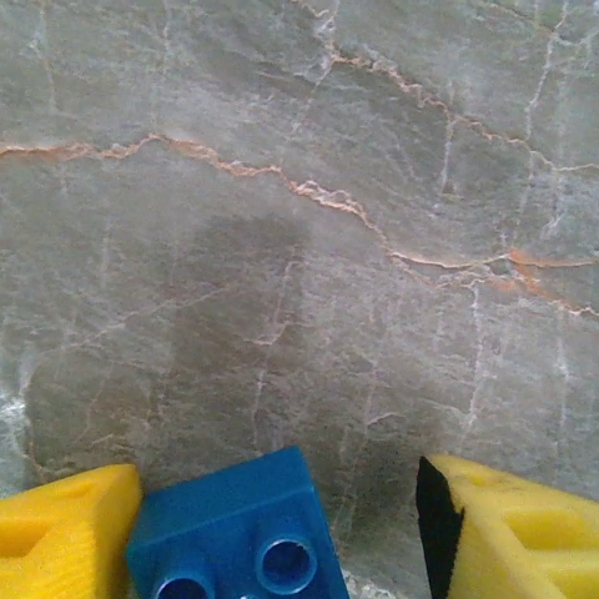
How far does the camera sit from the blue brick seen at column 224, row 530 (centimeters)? 7.5 cm.
